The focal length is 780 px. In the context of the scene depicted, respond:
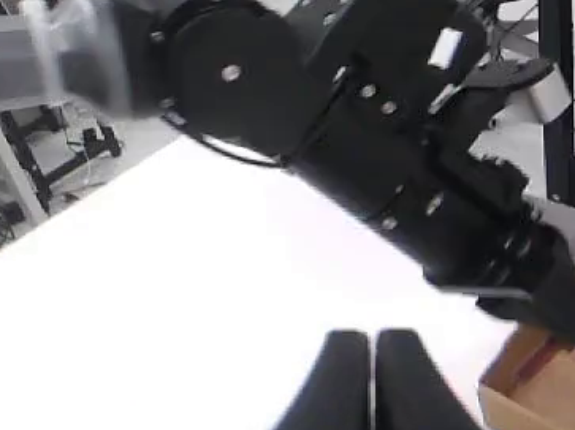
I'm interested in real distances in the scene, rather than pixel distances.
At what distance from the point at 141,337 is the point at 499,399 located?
1.078 ft

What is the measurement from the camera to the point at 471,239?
14.74 inches

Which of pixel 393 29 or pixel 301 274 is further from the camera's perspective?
pixel 301 274

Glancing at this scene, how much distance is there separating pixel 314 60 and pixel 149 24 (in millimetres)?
69

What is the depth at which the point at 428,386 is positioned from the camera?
0.098 m

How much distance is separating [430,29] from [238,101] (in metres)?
0.090

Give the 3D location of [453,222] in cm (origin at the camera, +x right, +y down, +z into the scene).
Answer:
(8.0, 0.4, 36.9)

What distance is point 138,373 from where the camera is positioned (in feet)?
2.192

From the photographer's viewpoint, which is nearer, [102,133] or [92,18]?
[92,18]

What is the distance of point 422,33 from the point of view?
335 mm

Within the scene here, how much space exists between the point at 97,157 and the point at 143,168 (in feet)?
5.436

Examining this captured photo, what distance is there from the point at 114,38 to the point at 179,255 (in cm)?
47.7

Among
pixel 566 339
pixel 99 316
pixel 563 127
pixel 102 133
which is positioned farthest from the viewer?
pixel 102 133

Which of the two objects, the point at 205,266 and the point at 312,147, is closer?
the point at 312,147

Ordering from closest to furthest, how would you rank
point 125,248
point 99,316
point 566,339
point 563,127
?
point 566,339
point 99,316
point 125,248
point 563,127

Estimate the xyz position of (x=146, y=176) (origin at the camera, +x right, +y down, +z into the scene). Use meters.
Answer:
(-0.161, -0.045, 0.918)

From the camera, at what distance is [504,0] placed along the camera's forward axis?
6.368ft

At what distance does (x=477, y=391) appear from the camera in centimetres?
52.8

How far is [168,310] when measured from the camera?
2.369ft

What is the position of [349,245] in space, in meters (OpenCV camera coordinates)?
(0.058, 0.029, 0.731)

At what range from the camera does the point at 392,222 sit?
366 millimetres

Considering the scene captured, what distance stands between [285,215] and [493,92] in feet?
1.437

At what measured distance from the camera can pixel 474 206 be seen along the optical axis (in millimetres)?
374
